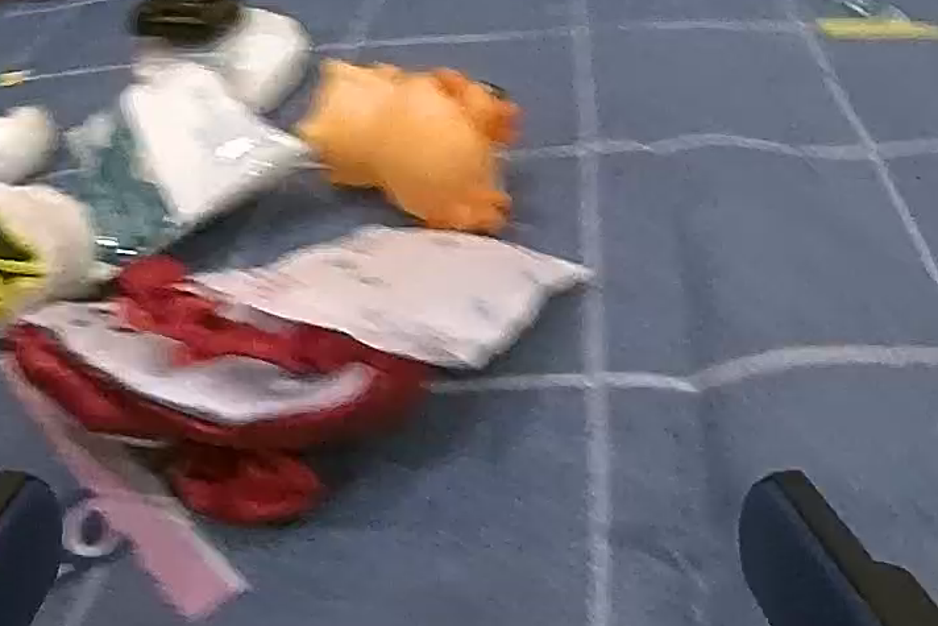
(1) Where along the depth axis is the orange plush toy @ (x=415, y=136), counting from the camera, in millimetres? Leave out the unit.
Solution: 269
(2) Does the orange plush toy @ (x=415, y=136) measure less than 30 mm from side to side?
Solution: No.
